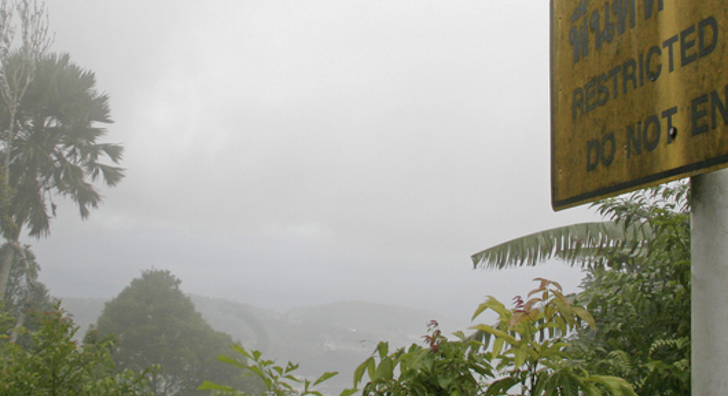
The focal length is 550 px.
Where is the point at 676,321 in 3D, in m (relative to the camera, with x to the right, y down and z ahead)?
(1.58, 0.62, 2.75)

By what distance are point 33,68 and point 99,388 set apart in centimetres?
2565

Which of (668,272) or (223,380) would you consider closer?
(668,272)

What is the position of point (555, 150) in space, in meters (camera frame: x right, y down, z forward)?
(0.58, -0.15, 1.64)

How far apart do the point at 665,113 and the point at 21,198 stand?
2878 centimetres

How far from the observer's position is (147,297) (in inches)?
1086

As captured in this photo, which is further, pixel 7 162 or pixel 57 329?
pixel 7 162

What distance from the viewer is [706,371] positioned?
121cm

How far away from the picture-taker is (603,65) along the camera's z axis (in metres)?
1.45

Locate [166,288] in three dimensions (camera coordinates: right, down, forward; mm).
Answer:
(-9662, 4361, 28237)

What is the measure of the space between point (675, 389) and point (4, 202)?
966 inches

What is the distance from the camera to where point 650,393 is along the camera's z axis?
2.56 m

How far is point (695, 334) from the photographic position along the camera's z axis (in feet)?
4.04

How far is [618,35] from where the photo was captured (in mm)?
1417

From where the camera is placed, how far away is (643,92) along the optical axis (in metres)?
1.31

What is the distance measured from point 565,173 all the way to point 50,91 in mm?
28307

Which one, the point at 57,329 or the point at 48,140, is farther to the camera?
the point at 48,140

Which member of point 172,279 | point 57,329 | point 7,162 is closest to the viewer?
point 57,329

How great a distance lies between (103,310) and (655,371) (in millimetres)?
29120

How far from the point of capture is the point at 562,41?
5.49 ft

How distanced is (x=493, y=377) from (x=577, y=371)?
0.84 feet

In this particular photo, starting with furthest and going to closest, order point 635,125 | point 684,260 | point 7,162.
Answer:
1. point 7,162
2. point 684,260
3. point 635,125

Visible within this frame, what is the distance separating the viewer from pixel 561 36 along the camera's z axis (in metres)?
1.69
